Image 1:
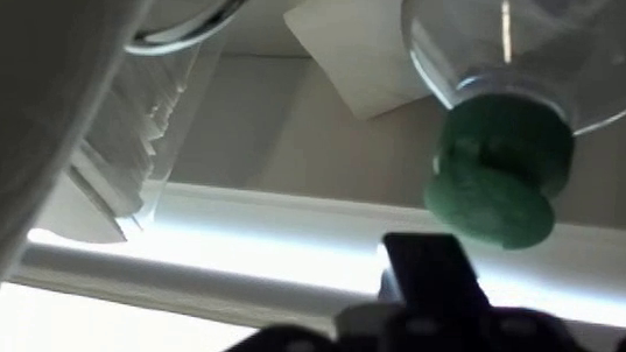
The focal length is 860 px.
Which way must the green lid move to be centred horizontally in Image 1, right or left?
left
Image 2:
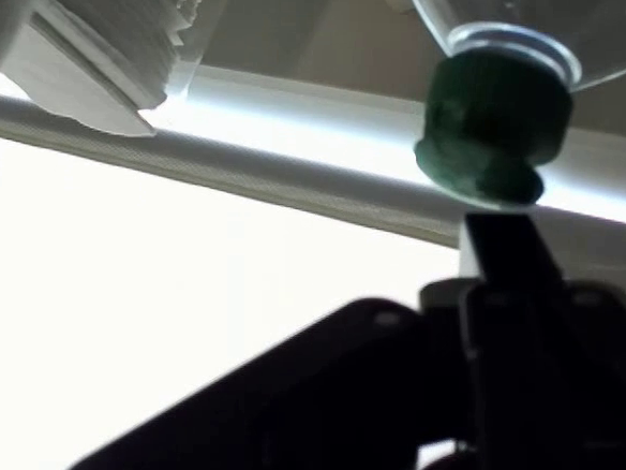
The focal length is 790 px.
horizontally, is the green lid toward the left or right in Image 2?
right
